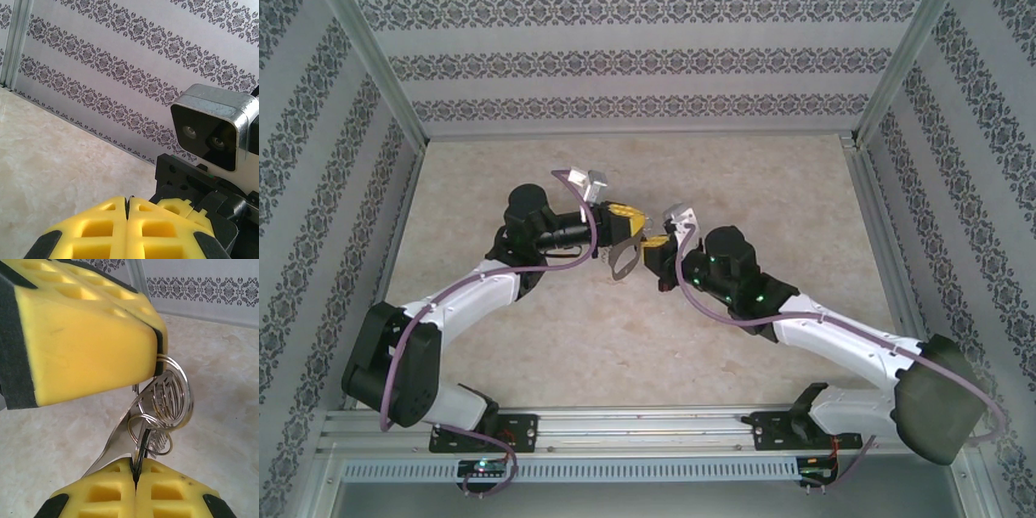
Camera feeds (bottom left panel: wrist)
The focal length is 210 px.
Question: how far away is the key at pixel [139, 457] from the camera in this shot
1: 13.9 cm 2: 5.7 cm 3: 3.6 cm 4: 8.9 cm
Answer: 4

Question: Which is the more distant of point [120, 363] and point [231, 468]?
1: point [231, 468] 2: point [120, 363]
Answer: 1

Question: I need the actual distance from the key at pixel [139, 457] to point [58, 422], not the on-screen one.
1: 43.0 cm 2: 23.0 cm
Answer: 1

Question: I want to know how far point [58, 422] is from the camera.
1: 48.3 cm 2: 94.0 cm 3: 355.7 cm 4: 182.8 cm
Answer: 1

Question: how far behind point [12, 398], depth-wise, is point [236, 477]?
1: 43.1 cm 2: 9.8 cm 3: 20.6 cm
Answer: 3

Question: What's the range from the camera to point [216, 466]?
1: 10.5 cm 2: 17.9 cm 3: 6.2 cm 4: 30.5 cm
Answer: 4

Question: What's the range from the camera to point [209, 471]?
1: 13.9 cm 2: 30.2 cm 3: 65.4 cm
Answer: 2

